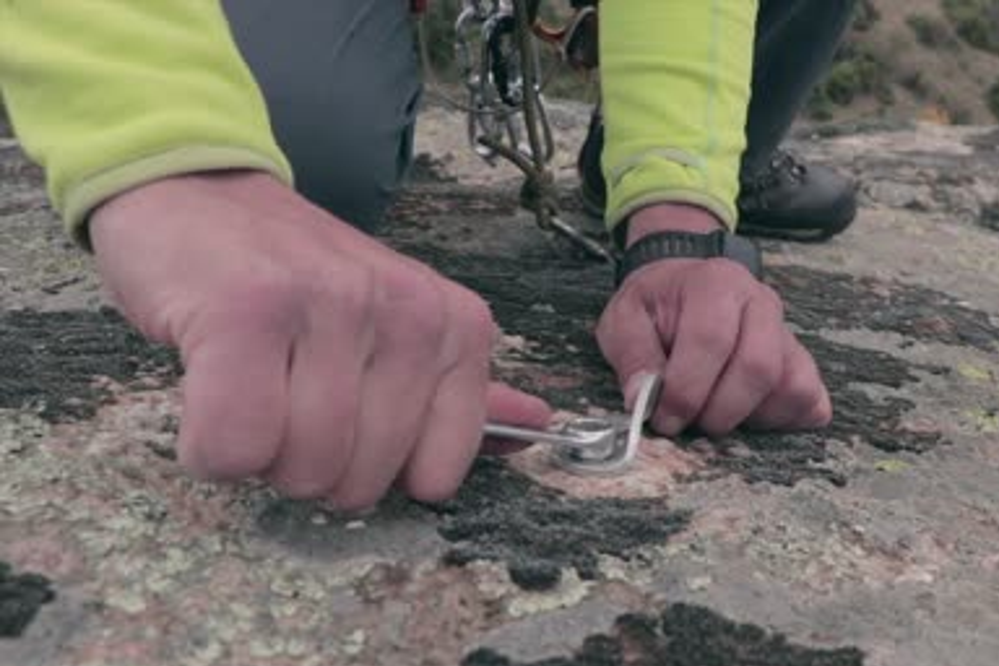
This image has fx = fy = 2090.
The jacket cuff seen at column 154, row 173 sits 0.841 m from the camera.
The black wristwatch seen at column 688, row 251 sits 1.168 m from the camera.
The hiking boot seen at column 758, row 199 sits 1.652 m from the camera.
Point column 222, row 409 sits 0.788 m from the camera.
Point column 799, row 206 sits 1.659 m from the camera.
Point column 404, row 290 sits 0.845 m from the camera.
